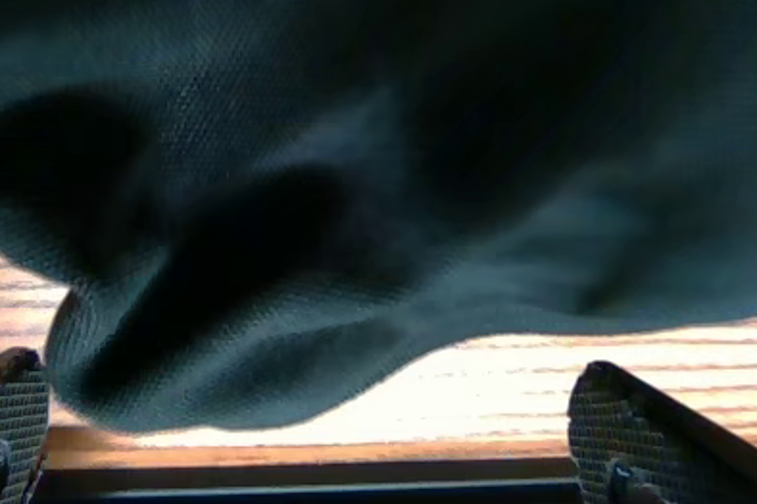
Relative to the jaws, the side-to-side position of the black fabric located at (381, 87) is 0.4 inches to the right.
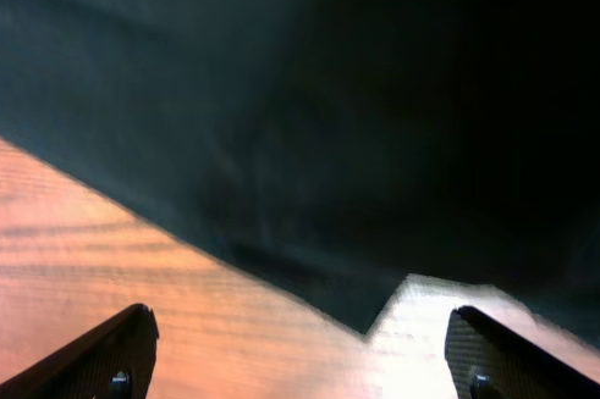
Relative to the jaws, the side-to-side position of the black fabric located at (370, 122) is 0.7 inches to the right.
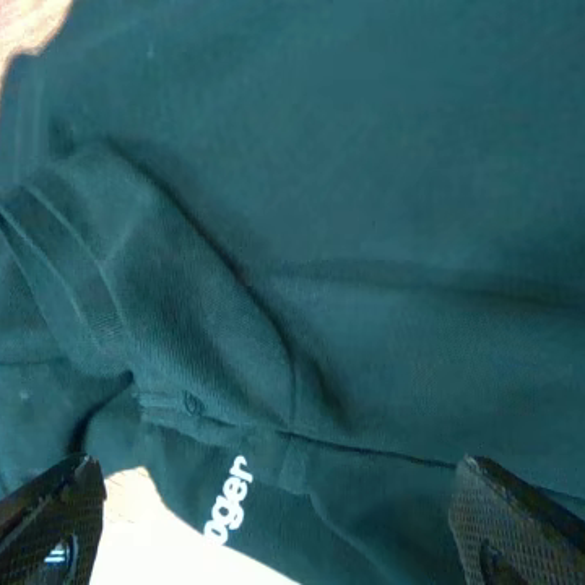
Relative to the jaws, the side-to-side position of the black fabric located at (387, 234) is 1.5 inches to the right.
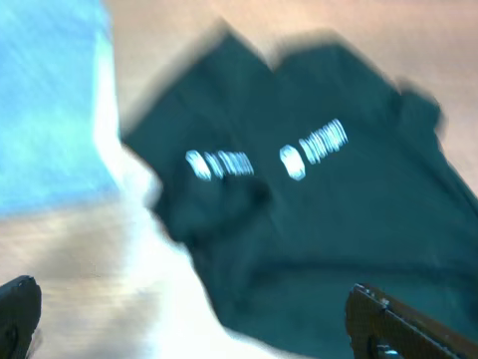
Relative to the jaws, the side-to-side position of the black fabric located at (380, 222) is 9.1 inches to the right.
